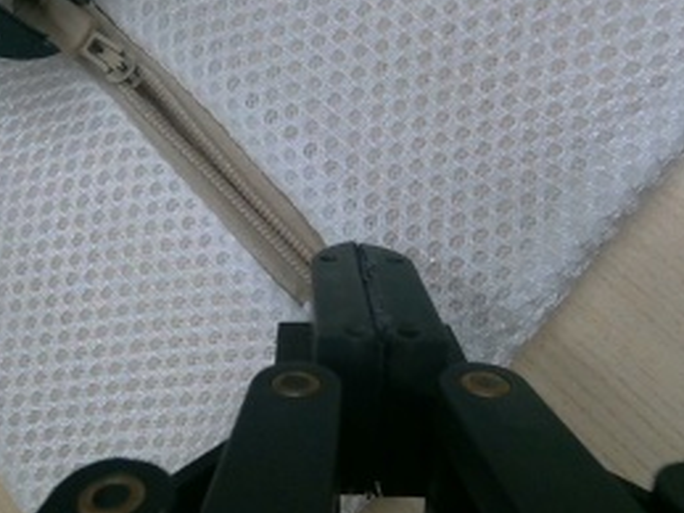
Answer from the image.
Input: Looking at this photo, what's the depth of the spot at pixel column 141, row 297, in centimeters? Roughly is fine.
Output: Approximately 12 cm.
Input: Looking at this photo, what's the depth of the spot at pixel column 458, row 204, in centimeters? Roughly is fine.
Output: Approximately 11 cm.
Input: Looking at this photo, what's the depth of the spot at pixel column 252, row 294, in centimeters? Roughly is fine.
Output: Approximately 12 cm.
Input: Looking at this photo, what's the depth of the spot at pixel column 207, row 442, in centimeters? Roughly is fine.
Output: Approximately 11 cm.
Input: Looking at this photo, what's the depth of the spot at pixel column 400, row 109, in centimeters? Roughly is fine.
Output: Approximately 12 cm.
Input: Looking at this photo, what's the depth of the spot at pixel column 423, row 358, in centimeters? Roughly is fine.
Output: Approximately 7 cm.
